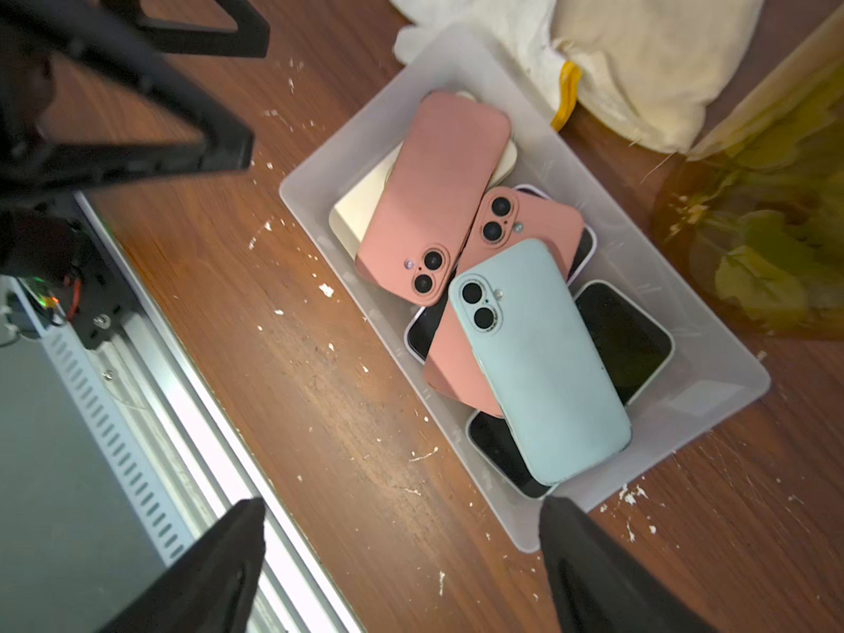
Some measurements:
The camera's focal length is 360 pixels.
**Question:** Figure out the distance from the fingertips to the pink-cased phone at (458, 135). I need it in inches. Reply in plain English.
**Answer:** The distance from the fingertips to the pink-cased phone at (458, 135) is 10.4 inches.

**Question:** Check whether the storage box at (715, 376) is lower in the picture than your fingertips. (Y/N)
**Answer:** N.

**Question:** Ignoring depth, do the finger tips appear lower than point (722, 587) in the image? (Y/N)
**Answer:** N.

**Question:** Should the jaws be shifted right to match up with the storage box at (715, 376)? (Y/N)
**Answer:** Y

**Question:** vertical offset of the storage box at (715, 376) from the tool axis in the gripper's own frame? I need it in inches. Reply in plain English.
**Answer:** For the arm to point straight at the storage box at (715, 376), its up/down shift in the gripper's own frame is 2.1 inches down.

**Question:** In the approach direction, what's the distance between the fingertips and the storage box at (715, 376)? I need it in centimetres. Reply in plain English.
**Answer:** The forward distance from the fingertips along the gripper's axis to the storage box at (715, 376) is 13.9 centimetres.

